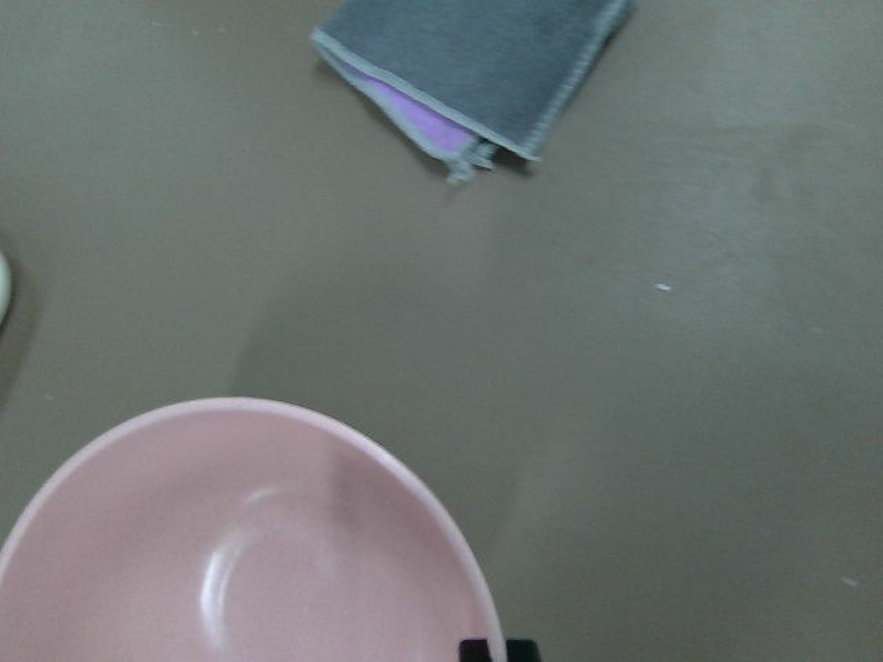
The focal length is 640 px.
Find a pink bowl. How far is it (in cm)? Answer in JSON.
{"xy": [235, 530], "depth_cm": 21.9}
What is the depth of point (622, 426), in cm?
26.7
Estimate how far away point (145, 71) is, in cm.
36.4
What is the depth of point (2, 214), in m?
0.358
